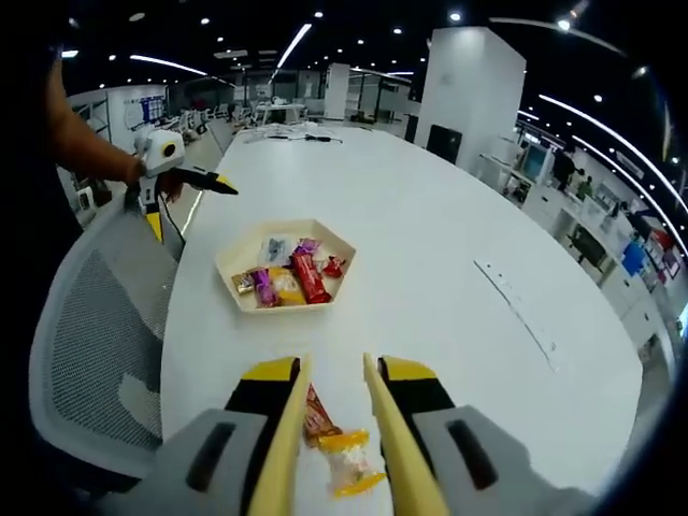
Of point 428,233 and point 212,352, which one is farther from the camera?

point 428,233

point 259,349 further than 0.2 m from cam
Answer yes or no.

yes

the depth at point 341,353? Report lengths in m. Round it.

about 0.26 m

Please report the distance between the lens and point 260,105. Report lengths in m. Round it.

about 4.40 m

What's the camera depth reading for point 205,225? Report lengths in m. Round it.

about 0.43 m

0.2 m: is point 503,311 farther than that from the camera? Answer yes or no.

yes

